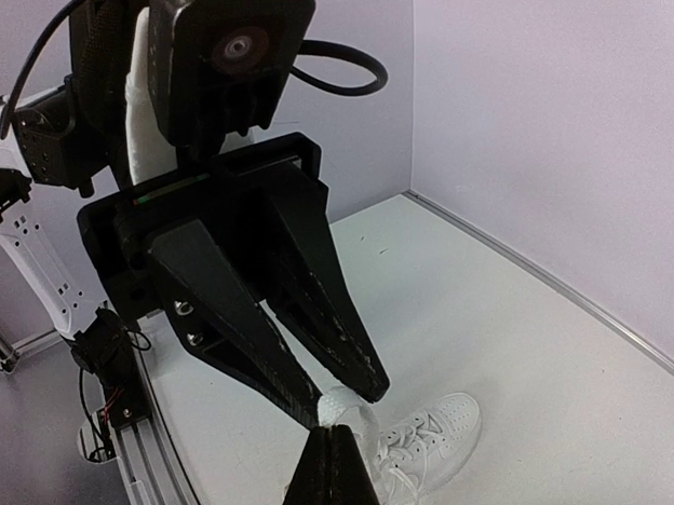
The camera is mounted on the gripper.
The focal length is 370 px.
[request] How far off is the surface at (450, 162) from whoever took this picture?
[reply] 0.845 m.
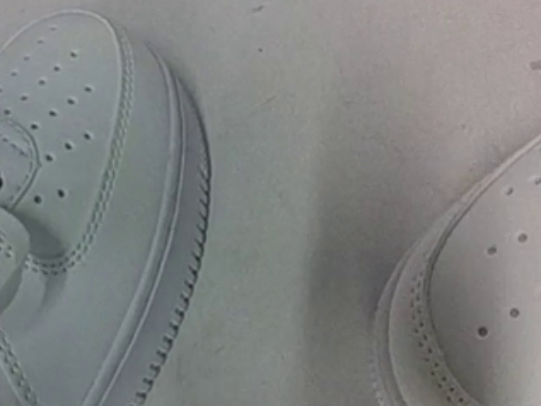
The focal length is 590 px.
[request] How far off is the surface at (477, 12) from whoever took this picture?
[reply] 0.226 m.
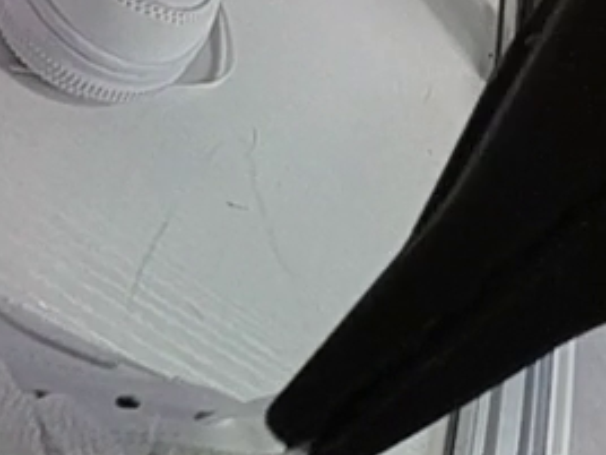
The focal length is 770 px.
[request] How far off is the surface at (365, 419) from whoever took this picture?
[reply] 0.081 m.
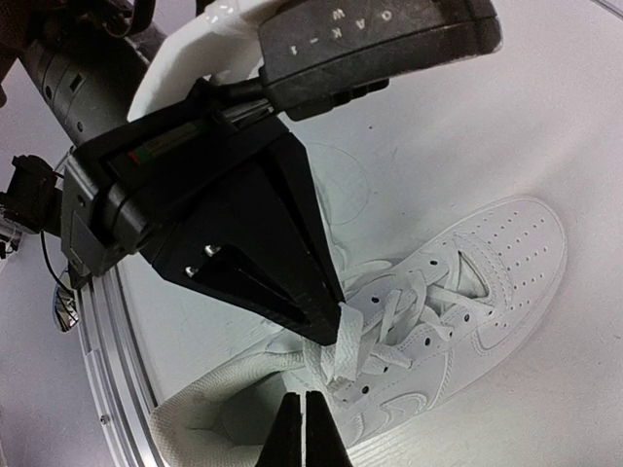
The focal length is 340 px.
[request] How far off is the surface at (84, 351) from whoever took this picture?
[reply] 0.337 m.
